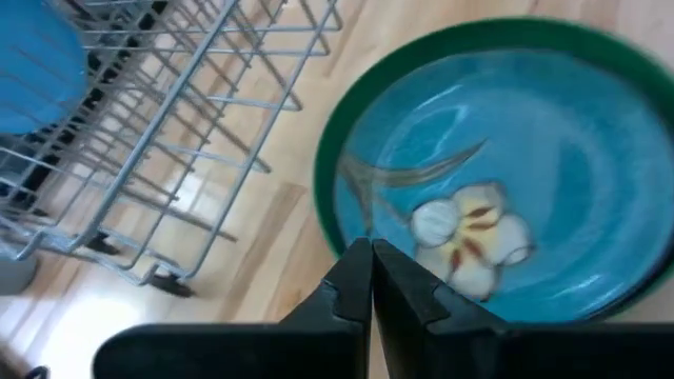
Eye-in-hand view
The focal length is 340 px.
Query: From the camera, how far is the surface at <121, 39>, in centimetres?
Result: 54.2 centimetres
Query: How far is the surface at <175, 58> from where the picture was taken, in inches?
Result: 19.9 inches
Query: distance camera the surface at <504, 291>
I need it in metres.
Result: 0.203 metres
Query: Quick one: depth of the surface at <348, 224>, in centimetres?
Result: 25.1 centimetres
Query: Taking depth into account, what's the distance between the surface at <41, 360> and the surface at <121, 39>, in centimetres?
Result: 46.3 centimetres
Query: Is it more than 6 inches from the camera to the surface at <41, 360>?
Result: yes
